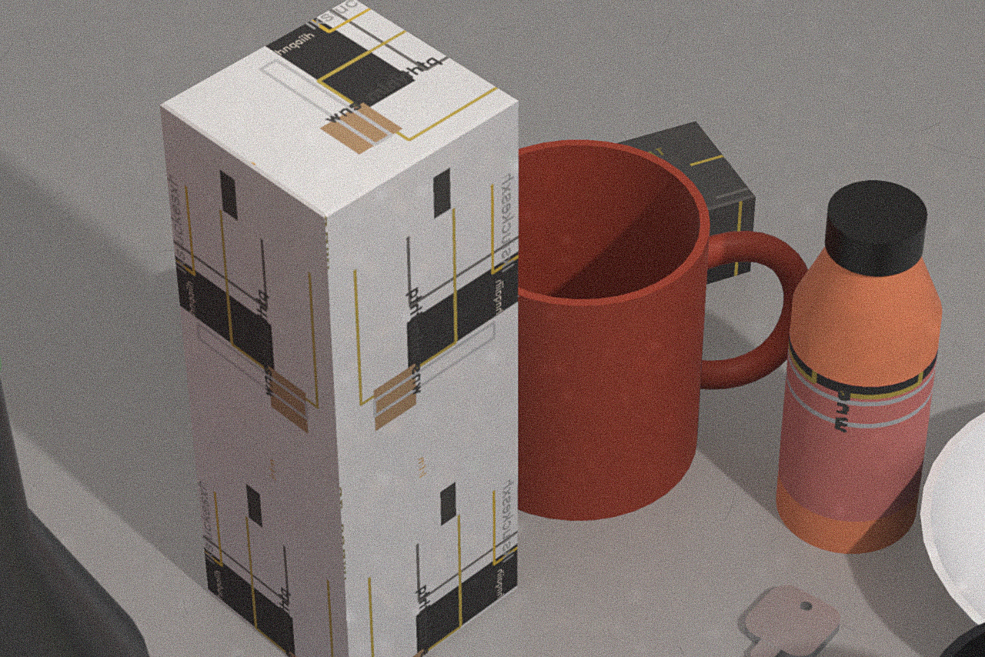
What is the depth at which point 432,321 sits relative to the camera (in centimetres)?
84.4

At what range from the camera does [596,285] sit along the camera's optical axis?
1011 mm

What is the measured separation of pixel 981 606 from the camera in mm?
928

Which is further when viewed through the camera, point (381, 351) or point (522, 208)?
point (522, 208)

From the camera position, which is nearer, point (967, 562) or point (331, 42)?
point (331, 42)

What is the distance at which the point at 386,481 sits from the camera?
2.848 ft

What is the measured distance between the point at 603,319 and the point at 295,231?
0.487 ft

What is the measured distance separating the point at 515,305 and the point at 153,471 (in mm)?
180

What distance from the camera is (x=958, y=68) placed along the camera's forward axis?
1156mm

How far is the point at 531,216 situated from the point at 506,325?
12.0 cm

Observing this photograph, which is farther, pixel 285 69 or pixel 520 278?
pixel 520 278

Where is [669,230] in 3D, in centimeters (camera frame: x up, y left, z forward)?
(3.2, -5.8, 97.6)

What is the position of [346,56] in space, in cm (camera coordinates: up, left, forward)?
(7.6, 4.1, 83.6)

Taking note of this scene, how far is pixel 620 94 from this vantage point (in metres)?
1.145

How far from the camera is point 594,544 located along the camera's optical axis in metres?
0.968

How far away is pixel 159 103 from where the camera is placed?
1142mm

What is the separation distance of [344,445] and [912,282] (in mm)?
185

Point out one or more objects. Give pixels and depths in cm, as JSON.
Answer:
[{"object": "key", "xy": [791, 624], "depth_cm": 93.7}, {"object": "bottle", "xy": [859, 375], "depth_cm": 91.2}]
